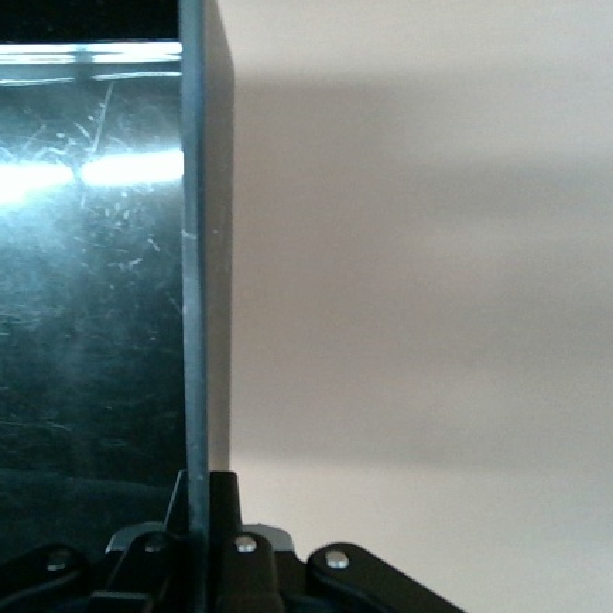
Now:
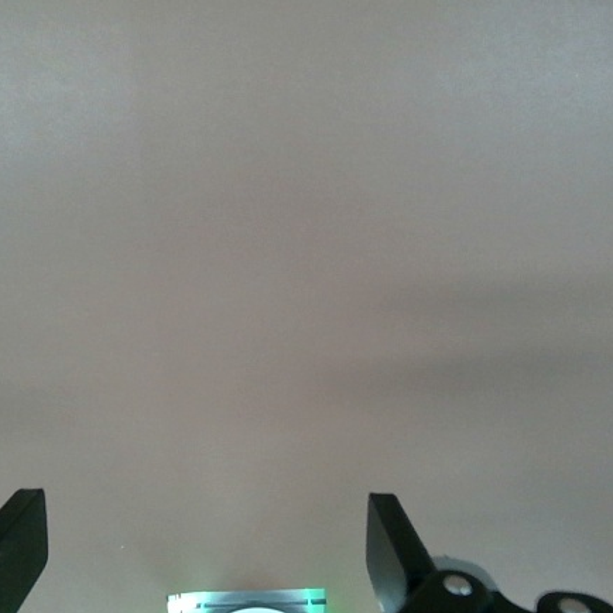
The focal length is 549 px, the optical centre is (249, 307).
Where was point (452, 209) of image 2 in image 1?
out of view
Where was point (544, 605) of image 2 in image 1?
on the gripper
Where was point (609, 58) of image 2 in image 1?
out of view
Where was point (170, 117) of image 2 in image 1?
[323, 177]
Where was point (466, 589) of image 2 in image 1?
on the gripper
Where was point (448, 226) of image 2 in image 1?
out of view
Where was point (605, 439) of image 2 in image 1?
out of view
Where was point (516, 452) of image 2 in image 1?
out of view
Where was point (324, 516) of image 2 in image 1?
out of view
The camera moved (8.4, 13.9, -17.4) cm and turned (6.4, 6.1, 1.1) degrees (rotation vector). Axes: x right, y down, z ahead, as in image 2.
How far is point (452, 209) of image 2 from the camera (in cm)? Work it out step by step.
Same point in image 1: out of view, so can't triangulate
Depth ≈ 54.5 cm
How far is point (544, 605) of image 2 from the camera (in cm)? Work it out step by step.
Same point in image 1: it moves with the camera, so can't triangulate
Depth ≈ 9.9 cm
